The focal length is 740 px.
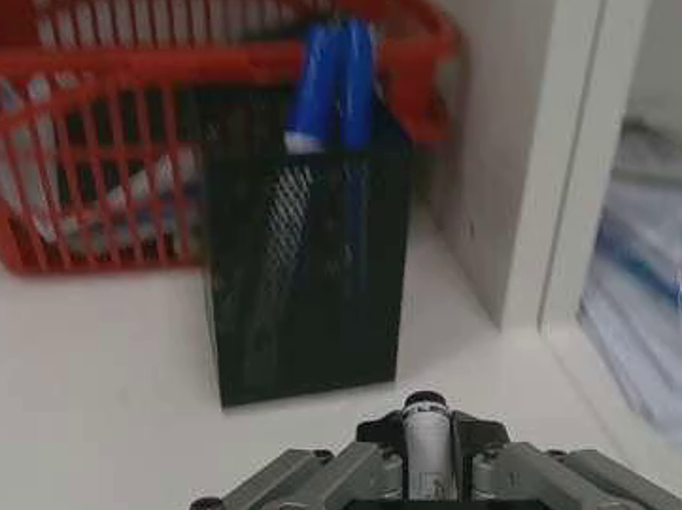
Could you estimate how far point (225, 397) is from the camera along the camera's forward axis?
290 mm

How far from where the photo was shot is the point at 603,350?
324 mm

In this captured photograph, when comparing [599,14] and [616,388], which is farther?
[616,388]

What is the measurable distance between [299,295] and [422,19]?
0.20 meters

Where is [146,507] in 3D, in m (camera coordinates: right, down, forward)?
(-0.066, 0.086, 0.255)

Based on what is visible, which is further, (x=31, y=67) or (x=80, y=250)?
(x=80, y=250)

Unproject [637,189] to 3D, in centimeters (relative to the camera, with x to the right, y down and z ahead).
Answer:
(14.5, -3.2, 35.6)

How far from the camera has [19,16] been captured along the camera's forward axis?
17.19 inches

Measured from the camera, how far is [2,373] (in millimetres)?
312

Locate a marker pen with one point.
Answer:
[427, 425]

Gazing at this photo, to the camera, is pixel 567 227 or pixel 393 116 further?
pixel 567 227

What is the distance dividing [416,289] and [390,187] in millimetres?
119

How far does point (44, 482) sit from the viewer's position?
264 millimetres

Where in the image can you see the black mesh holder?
(301, 254)

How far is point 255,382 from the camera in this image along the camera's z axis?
11.39 inches

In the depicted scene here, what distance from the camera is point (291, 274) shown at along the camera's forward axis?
0.27 metres

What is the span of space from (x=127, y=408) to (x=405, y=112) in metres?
0.18

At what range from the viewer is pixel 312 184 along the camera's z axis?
25.1 cm

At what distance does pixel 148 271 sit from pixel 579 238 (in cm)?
20.8
